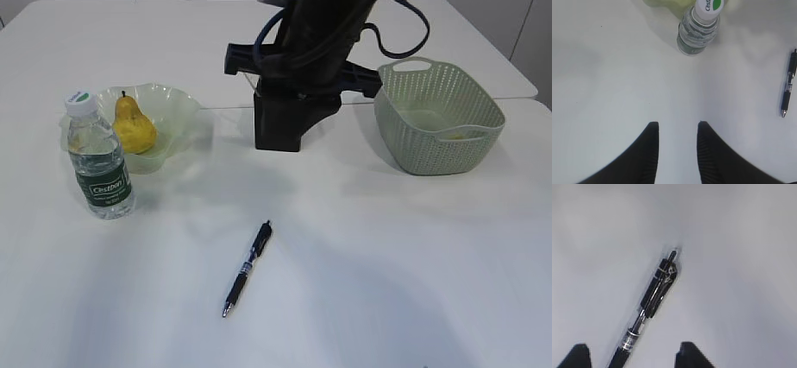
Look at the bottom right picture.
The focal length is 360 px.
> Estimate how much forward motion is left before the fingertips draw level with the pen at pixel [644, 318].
15.3 cm
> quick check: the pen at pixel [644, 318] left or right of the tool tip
right
